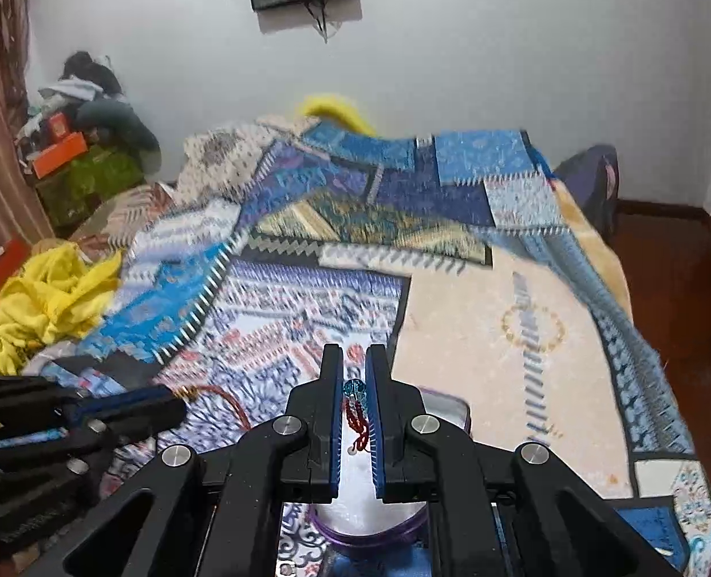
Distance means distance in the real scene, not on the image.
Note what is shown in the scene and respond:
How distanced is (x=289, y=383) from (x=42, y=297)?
586mm

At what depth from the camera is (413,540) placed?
0.142 m

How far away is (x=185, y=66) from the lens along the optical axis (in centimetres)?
122.8

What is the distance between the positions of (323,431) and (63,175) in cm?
174.3

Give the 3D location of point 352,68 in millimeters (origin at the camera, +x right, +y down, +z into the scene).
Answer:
(-5, -862, 1197)

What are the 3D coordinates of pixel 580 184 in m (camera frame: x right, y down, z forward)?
(0.861, -0.380, 1.107)

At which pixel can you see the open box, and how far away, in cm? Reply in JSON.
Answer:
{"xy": [376, 526], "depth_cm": 13.1}

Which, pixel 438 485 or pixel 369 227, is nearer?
pixel 438 485

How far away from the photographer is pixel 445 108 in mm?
1252

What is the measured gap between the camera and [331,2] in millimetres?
1016

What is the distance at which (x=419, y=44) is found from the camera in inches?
43.02

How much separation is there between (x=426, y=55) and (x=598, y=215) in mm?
893

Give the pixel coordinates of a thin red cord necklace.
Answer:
[357,420]

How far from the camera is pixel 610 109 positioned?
1077 mm

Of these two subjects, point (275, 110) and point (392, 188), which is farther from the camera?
point (275, 110)

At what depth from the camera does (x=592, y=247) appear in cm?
44.2

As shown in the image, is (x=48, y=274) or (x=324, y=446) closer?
(x=324, y=446)

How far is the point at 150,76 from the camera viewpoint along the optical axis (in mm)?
1258

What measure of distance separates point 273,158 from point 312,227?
0.307 meters
